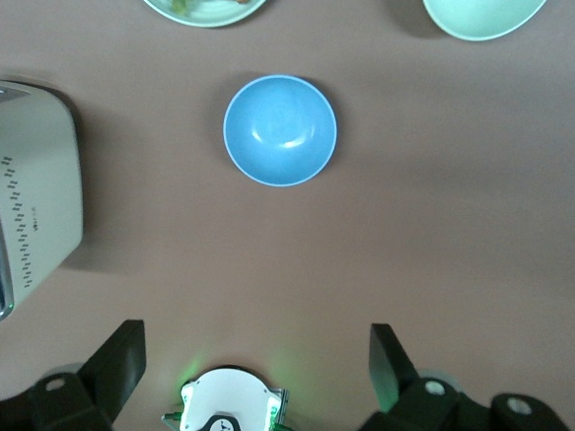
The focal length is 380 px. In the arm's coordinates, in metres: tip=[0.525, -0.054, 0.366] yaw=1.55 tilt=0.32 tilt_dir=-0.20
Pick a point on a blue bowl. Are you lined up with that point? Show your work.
Blue bowl: pixel (280, 121)
Where the gripper would land: (289, 137)
Error right in the image ≈ -0.011 m
Error up in the image ≈ 0.021 m
Image right, in the arm's axes = (cos(yaw), sin(yaw)) = (cos(1.55), sin(1.55)) = (0.021, 1.000)
Image up, in the arm's axes = (-sin(yaw), cos(yaw)) = (-1.000, 0.021)
Move = error right × image right + error up × image up = -0.011 × (0.021, 1.000) + 0.021 × (-1.000, 0.021) = (-0.021, -0.011) m
Target = tip + move = (0.525, -0.054) + (-0.021, -0.011) = (0.504, -0.065) m
Distance to move = √((-0.021)² + (-0.011)²) = 0.024 m
Lined up (within 0.02 m)? 0.024 ≥ 0.02, so no
